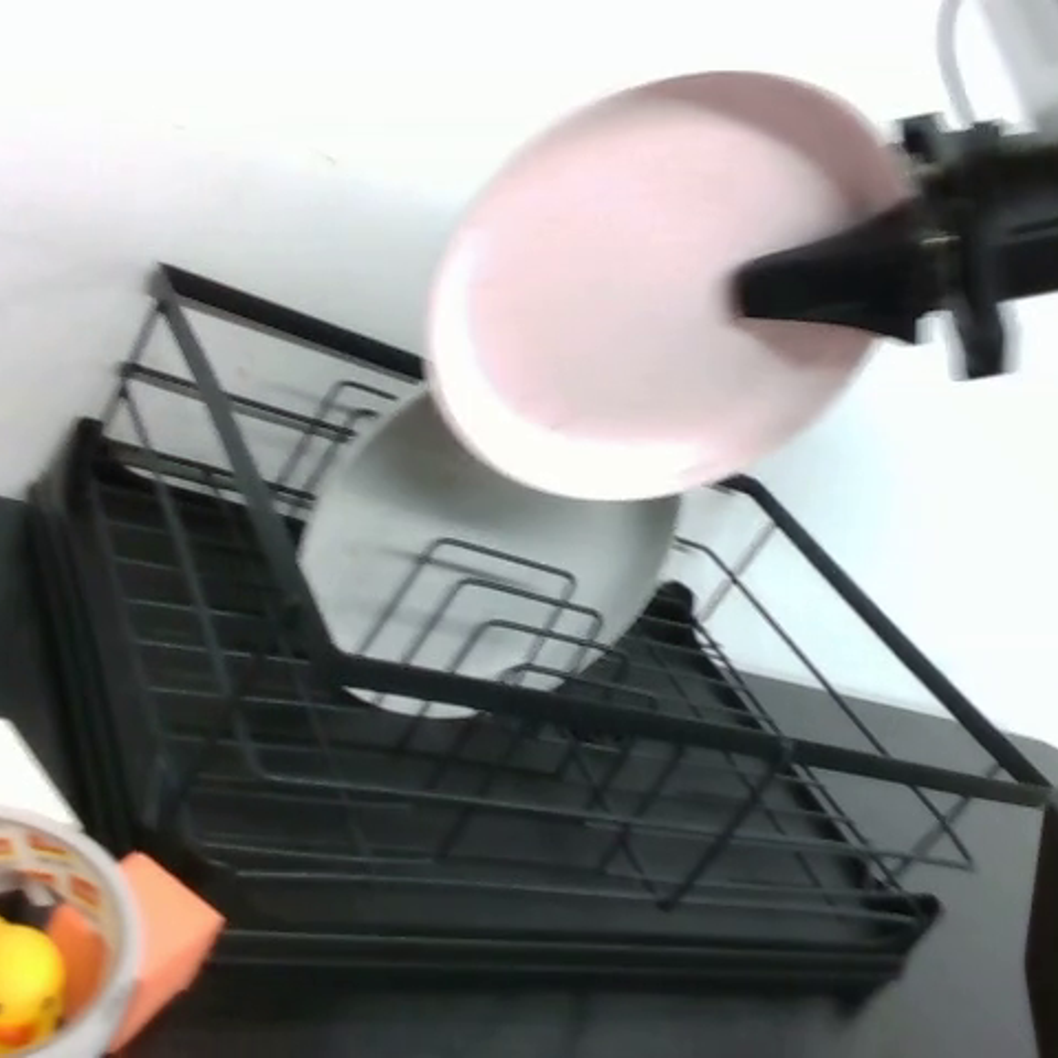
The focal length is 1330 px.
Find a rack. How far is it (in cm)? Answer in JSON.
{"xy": [646, 821], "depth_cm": 64.1}
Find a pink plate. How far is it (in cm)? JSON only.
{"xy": [598, 369], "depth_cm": 54.0}
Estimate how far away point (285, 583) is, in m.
0.456
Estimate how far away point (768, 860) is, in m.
0.730
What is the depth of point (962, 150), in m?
0.486
